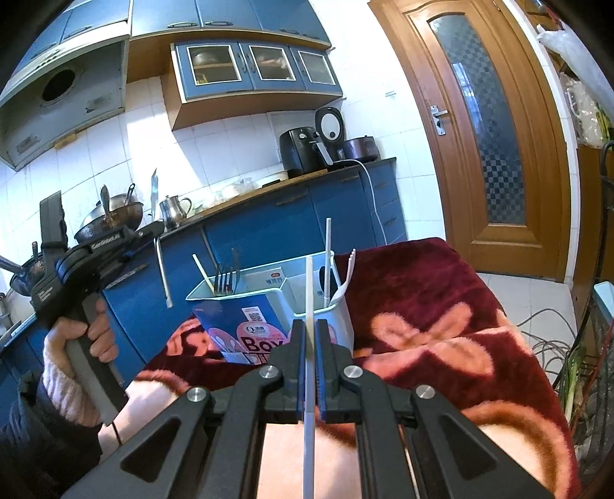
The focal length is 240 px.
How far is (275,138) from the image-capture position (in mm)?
1366

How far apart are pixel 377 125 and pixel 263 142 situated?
2.475ft

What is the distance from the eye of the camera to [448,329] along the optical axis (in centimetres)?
25.1

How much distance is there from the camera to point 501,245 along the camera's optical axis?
1021mm

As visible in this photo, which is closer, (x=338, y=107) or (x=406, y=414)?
(x=406, y=414)

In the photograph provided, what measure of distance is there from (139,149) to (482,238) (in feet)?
6.46

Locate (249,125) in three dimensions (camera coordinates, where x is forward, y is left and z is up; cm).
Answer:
(123.8, 36.2, 87.3)

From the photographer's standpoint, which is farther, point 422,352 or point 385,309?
point 385,309

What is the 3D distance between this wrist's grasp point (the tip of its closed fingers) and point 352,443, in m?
0.12

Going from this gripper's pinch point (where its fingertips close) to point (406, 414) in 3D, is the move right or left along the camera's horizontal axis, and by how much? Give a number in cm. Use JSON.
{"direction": "right", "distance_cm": 3.1}

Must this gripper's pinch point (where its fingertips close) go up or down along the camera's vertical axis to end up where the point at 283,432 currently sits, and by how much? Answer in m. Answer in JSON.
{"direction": "down", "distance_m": 0.120}

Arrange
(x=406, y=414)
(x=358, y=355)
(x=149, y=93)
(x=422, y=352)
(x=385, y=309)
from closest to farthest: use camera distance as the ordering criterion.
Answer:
1. (x=406, y=414)
2. (x=422, y=352)
3. (x=358, y=355)
4. (x=385, y=309)
5. (x=149, y=93)

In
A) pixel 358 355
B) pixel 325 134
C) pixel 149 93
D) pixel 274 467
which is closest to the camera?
pixel 274 467

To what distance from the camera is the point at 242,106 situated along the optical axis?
104.8cm

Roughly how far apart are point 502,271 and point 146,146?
2.13m

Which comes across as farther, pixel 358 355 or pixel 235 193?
pixel 235 193

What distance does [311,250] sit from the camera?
0.98m

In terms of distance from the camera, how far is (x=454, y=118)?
90.9cm

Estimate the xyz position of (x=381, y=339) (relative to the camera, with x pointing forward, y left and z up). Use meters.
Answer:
(0.287, -0.096, -0.095)

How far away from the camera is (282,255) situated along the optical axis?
2.930 ft

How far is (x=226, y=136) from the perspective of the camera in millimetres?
1161

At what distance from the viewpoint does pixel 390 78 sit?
1.03 meters

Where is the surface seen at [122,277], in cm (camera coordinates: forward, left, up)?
(52.2, 52.9, -3.1)

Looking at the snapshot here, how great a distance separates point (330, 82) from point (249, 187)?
96.2 centimetres

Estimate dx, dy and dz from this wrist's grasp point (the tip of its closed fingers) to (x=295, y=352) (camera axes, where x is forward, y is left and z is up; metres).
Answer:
(-0.040, 0.006, 0.002)

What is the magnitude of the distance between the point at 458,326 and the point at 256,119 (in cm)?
151.8

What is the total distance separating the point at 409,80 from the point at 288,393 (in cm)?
155.5
